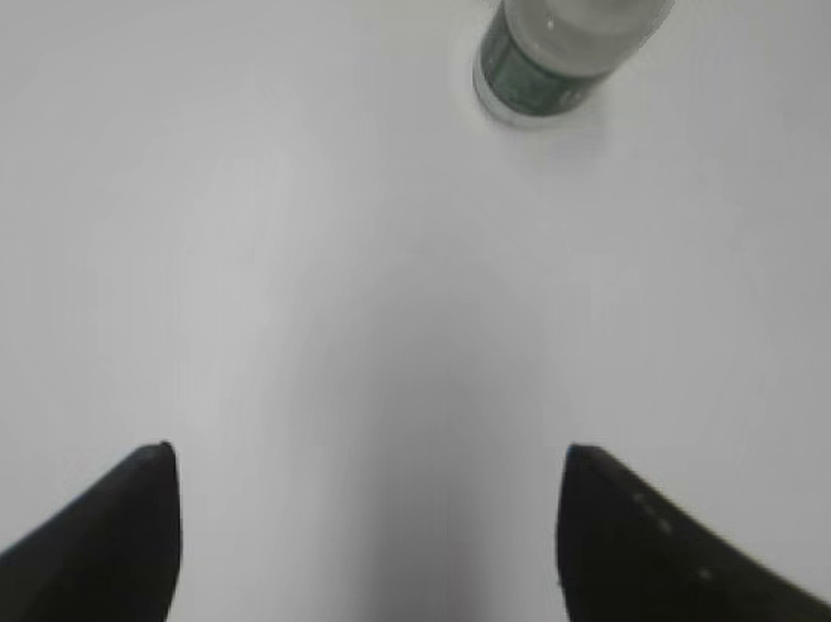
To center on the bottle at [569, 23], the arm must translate right.
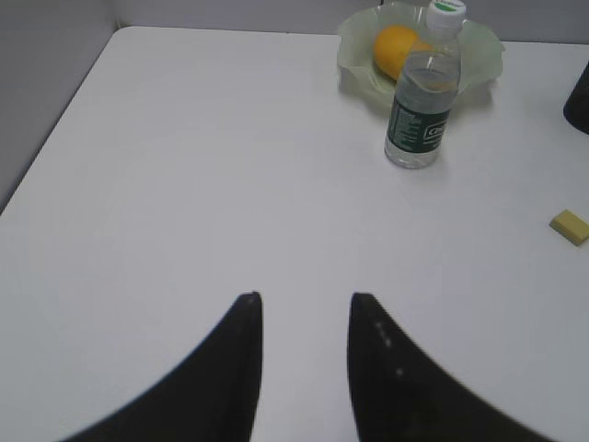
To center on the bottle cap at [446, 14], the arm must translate right.
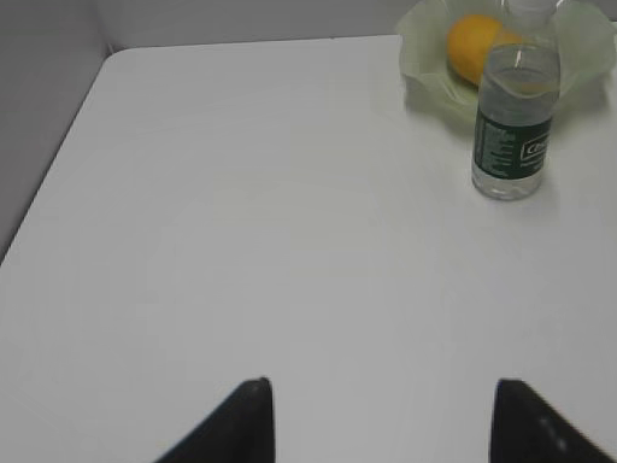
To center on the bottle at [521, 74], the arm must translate right.
